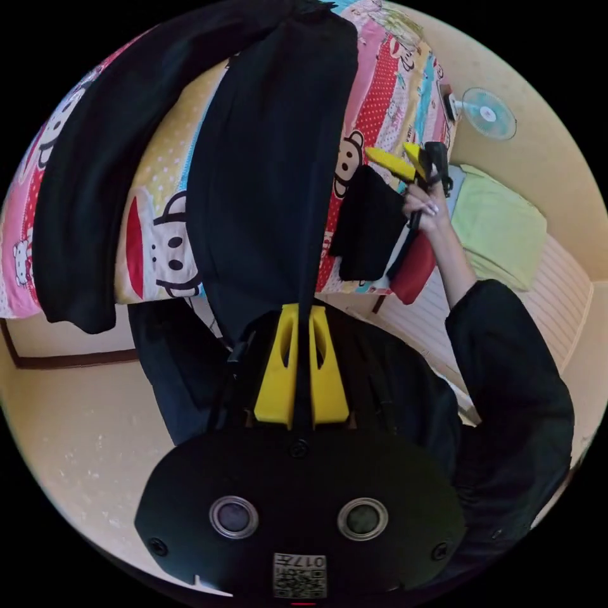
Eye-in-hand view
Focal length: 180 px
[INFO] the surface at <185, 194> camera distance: 193 millimeters
